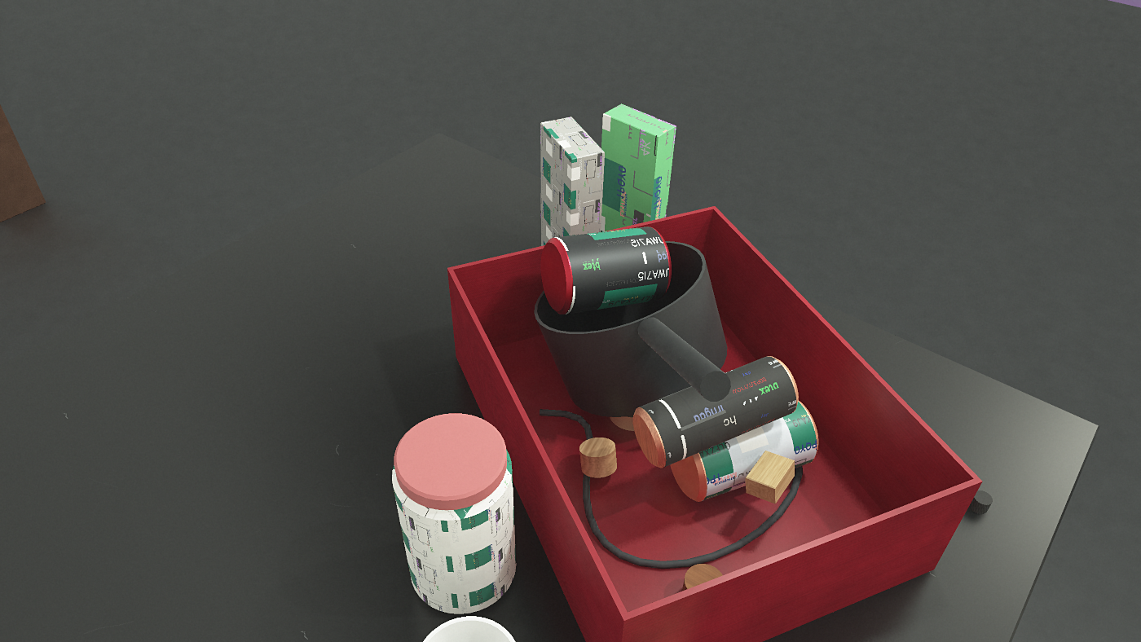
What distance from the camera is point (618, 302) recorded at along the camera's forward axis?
0.805 m

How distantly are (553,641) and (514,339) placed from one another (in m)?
0.345

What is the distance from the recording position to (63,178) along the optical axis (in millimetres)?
2824

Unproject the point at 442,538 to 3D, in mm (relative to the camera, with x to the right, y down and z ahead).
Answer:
(-92, 156, 599)

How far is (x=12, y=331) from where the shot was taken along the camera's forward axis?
7.379 ft

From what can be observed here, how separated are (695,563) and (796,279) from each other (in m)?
1.898

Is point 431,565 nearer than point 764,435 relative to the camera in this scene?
Yes

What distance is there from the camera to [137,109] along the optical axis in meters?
3.194

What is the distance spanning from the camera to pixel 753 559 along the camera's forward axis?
0.713 metres

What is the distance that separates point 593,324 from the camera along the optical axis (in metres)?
0.894

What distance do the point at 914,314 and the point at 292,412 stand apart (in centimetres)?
198.6

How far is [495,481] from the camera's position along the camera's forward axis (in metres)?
0.591

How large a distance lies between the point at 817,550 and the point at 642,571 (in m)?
0.165

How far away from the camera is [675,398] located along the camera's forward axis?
68.8 centimetres

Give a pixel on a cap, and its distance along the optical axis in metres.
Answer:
(981, 502), 0.749 metres

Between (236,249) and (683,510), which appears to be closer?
(683,510)

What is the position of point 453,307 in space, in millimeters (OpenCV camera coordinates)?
(-117, -13, 838)

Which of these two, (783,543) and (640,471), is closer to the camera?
(783,543)
